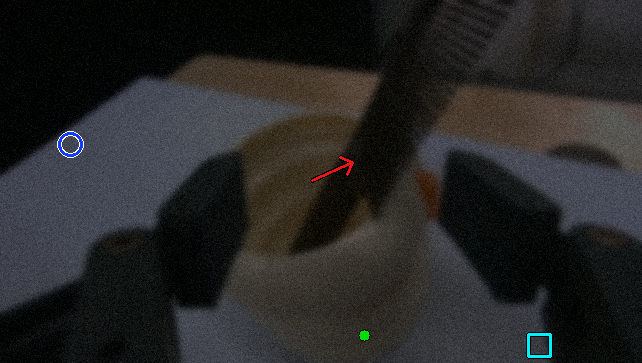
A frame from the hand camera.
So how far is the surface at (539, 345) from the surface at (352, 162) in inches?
around 5.3 in
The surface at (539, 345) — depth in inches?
around 6.4 in
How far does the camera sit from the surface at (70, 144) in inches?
around 15.9 in
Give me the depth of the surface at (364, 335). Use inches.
around 6.1 in
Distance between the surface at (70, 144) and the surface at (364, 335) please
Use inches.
around 16.9 in
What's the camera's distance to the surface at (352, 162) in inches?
around 5.1 in
